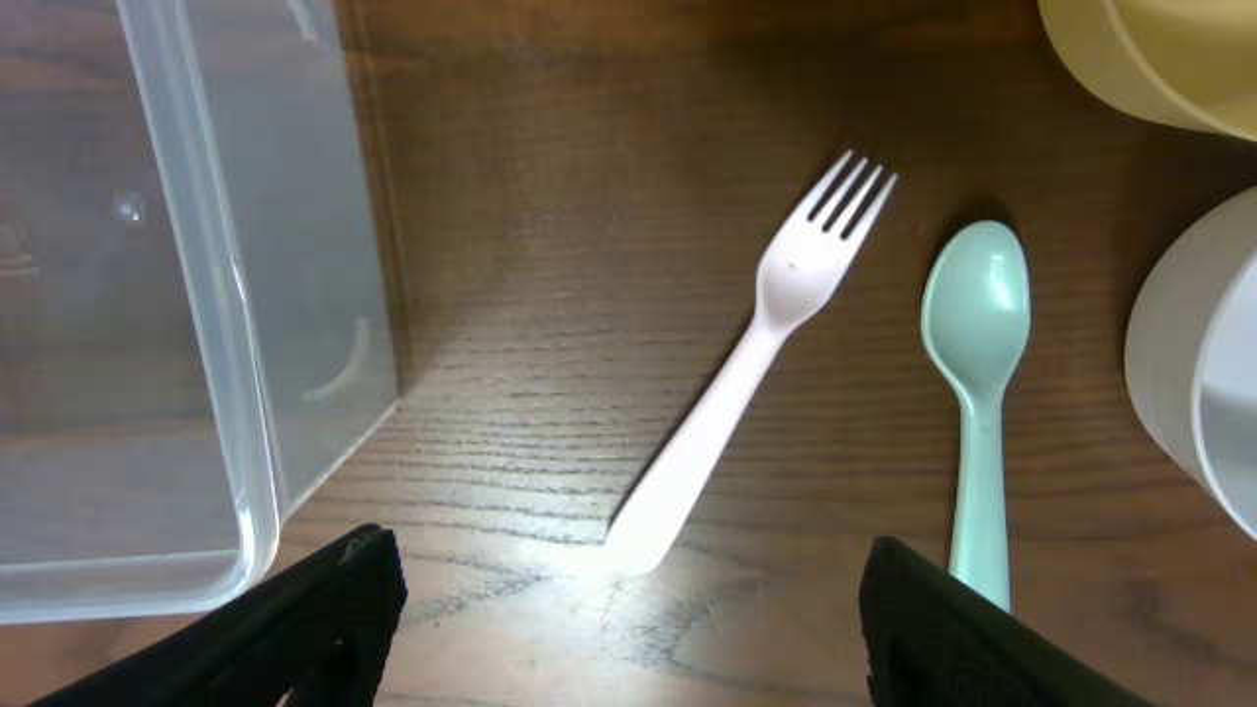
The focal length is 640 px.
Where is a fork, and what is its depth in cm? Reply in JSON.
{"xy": [814, 246], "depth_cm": 20.3}
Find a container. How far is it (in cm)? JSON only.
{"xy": [189, 187], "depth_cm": 11.0}
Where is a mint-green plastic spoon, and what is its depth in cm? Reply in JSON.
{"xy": [975, 307], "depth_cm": 19.8}
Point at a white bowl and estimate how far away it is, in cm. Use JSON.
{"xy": [1193, 317], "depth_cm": 16.9}
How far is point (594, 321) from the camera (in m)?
0.218
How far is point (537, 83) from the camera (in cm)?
20.2
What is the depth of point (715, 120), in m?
0.201
